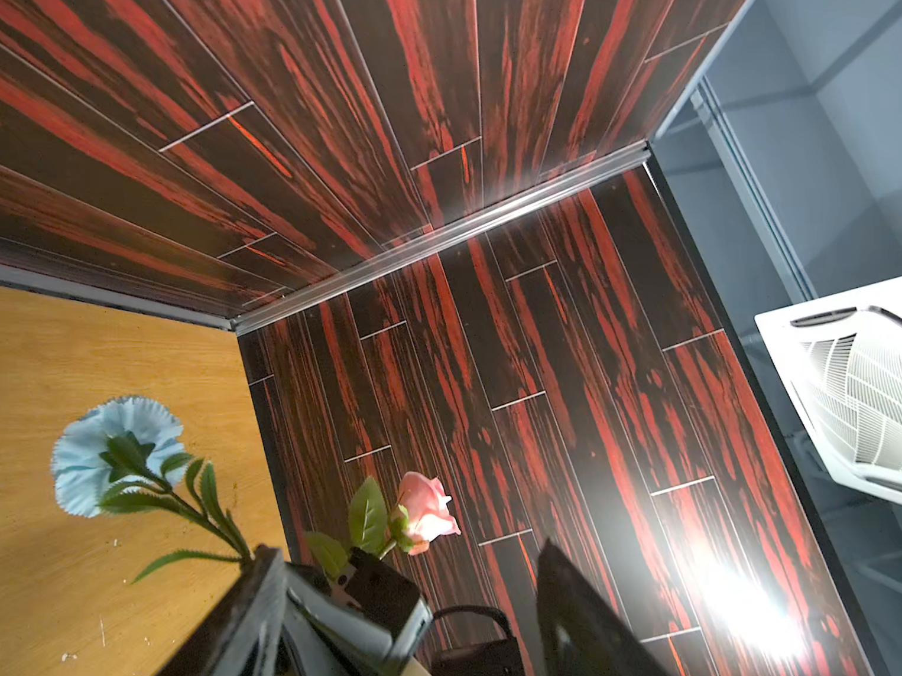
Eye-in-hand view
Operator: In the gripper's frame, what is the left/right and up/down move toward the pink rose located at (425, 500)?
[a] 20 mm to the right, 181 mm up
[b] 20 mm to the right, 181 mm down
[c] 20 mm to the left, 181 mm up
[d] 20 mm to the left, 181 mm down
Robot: [b]
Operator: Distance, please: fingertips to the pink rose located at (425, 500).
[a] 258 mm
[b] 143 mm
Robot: [a]
